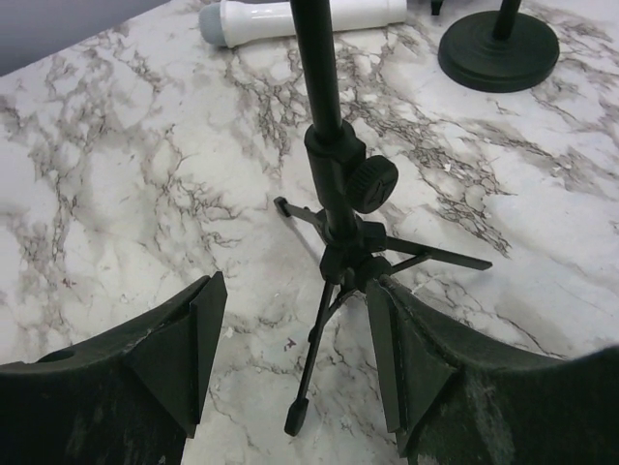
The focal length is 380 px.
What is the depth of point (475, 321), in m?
0.26
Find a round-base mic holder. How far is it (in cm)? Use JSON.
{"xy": [504, 50], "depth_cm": 35.9}
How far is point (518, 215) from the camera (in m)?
0.29
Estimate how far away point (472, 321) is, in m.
0.26
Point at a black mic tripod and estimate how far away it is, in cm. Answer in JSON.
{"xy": [353, 183], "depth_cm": 13.4}
